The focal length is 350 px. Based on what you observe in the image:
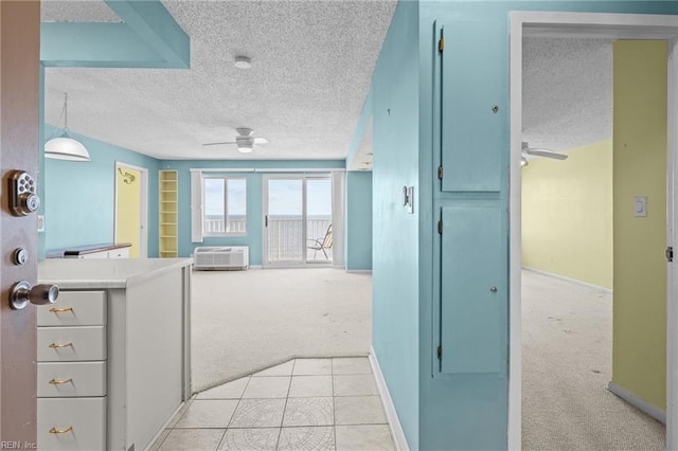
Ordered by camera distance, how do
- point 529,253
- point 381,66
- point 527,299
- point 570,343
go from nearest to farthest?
point 381,66 → point 570,343 → point 527,299 → point 529,253

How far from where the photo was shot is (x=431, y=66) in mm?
1375

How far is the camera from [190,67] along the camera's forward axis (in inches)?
101

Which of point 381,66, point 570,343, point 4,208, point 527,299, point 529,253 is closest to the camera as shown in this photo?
point 4,208

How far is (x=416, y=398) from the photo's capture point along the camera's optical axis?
1.43 m

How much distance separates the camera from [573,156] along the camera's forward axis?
19.2 feet

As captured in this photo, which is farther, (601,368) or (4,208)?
(601,368)

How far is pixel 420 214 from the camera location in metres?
1.40

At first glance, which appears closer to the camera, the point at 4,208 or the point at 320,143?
the point at 4,208

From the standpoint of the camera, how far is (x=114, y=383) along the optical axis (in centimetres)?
153

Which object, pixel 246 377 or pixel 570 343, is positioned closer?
pixel 246 377

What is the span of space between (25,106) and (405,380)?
1686 millimetres

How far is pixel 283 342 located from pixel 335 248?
14.2ft

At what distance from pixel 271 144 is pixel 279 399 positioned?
179 inches

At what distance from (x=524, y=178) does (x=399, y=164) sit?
6459 millimetres

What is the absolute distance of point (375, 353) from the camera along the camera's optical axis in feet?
8.60

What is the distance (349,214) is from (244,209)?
2.35 m

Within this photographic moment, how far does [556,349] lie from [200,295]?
440 centimetres

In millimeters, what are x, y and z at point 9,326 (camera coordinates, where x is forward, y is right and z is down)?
(778, -740, 227)

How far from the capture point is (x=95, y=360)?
1509 millimetres

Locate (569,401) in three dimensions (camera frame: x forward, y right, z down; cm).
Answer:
(217, 144, 110)

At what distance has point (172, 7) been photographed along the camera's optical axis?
78.5 inches

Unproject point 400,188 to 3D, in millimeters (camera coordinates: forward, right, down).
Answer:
(1747, 312, -184)
